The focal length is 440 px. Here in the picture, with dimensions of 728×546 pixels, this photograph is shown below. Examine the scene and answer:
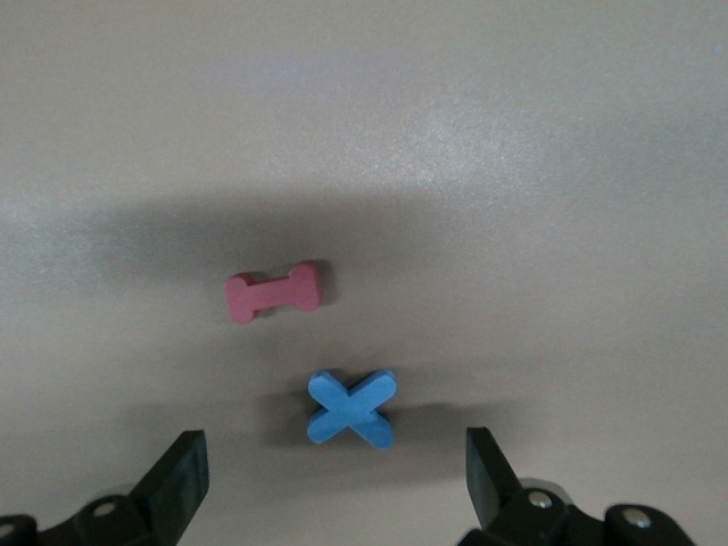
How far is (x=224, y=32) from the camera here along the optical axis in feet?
0.480

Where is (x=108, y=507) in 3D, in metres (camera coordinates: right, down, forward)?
(-0.061, 0.055, 0.102)

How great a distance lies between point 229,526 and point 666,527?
150mm

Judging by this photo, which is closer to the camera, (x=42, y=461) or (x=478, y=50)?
(x=478, y=50)

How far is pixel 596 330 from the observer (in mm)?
161

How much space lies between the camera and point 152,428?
0.548 ft

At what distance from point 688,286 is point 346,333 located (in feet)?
0.411

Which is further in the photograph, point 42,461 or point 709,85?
point 42,461

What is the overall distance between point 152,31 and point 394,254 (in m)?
0.111

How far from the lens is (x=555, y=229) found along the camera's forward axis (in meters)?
0.156

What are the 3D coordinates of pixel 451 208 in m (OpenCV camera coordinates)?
(0.030, -0.023, 0.155)

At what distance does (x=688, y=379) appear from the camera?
16.3 cm

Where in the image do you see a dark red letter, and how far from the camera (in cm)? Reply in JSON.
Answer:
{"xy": [273, 294], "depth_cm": 15.3}

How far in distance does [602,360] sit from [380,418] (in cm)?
8.5

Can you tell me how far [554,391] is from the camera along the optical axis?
0.538 feet

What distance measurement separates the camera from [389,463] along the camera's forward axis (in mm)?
169

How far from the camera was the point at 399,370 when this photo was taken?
16.4 centimetres
